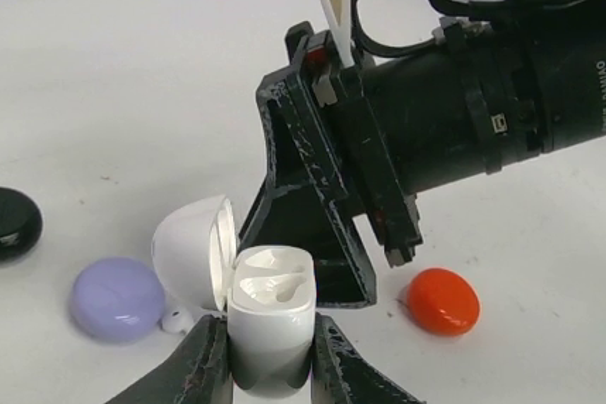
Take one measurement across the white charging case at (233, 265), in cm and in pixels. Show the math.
Physical span ≈ 4.6 cm
Edge pixels: (188, 206), (307, 362)
Span in the image = sqrt((307 - 188)^2 + (362 - 206)^2) = 196 px
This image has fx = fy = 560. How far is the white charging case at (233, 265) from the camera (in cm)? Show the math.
Depth = focal length * physical span / span in the image = 560 * 4.6 / 196 = 13.1 cm
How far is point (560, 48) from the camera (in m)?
0.192
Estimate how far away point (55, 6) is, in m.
0.485
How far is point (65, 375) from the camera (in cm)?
27.6
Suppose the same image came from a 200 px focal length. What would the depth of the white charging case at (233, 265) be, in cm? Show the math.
Depth = focal length * physical span / span in the image = 200 * 4.6 / 196 = 4.7 cm
